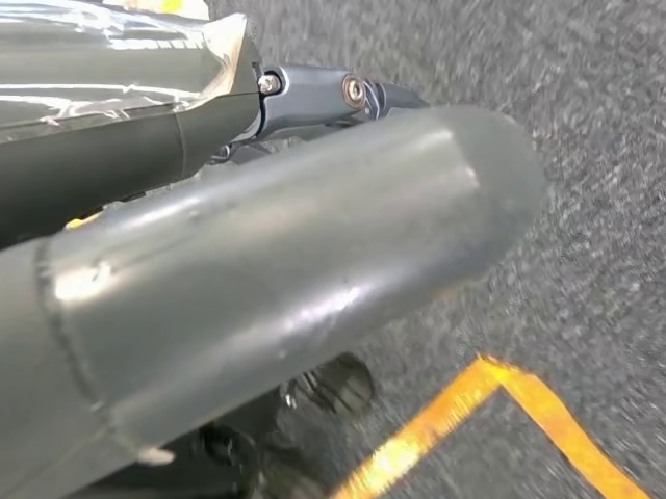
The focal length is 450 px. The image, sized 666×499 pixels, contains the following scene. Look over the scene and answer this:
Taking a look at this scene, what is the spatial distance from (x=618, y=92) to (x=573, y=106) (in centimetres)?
6.0

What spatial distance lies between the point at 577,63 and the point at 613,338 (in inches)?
16.03

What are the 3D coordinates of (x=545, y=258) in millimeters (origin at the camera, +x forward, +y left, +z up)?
(679, -320, -14)

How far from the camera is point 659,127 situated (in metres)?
0.631

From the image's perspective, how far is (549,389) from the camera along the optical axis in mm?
670

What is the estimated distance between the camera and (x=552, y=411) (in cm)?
66.6

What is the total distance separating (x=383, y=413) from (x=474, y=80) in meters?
0.565

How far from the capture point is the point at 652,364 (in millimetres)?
625

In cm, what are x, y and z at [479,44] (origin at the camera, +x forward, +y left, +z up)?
(71.9, -23.3, 32.8)

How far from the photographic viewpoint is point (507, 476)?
0.687 meters

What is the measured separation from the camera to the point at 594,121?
65.9 cm

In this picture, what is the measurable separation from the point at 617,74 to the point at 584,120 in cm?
7.6

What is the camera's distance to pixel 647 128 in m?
0.636

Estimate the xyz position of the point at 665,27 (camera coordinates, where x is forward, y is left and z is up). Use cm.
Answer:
(63.3, -46.8, 31.3)

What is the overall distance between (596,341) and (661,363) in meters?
0.083

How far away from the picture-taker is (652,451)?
0.622m

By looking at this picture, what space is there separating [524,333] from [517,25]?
477 mm

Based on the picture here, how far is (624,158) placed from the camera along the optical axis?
25.39 inches
